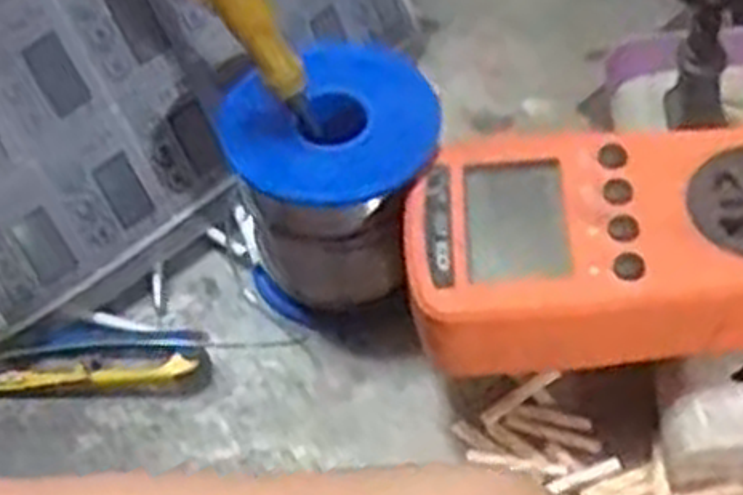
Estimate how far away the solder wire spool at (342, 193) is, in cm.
38.1
